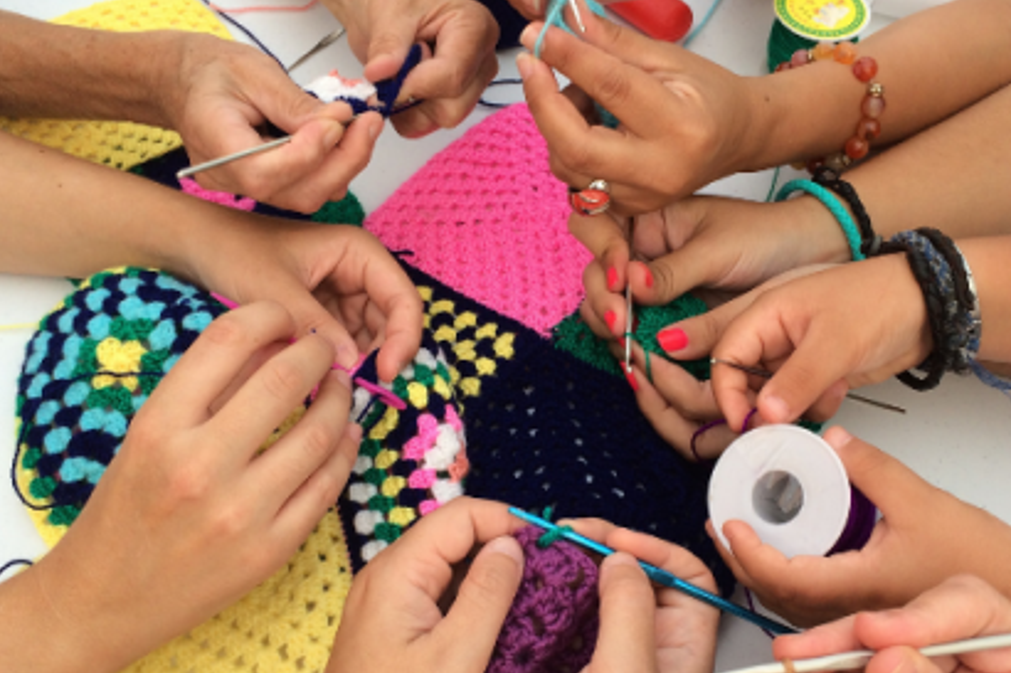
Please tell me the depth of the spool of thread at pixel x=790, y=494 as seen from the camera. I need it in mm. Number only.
370
